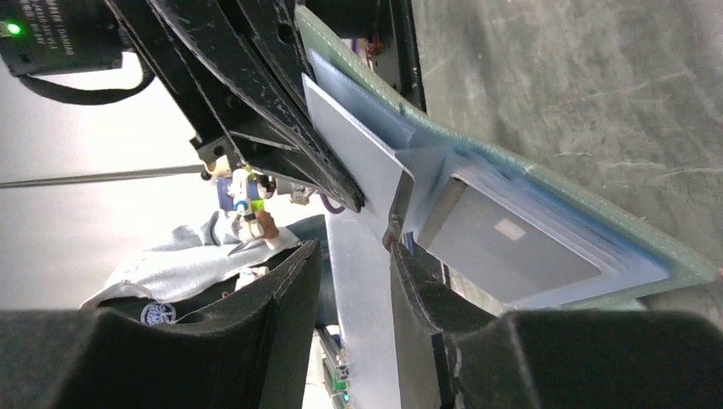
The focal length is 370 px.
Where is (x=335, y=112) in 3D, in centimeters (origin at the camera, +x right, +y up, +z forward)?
(-1.2, 3.3, 13.4)

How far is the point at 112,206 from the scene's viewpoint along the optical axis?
2.436 m

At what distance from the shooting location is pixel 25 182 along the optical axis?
234.6 centimetres

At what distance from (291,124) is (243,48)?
0.120ft

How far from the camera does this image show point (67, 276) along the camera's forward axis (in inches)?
91.35

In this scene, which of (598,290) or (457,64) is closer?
(598,290)

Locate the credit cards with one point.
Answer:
[511, 239]

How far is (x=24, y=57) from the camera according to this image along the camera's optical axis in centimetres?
18.5

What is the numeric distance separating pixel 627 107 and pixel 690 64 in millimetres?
24

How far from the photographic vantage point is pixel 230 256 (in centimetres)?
109.8

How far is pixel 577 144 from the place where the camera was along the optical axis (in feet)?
0.539

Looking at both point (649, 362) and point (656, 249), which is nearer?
point (649, 362)

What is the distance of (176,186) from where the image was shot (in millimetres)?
2535

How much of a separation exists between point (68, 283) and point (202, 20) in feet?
9.513

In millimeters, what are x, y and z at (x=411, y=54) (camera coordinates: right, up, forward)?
(37, 127, 316)

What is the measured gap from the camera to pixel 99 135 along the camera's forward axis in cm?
246.8

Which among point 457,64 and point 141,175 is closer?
point 457,64

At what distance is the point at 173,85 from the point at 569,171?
0.186 meters
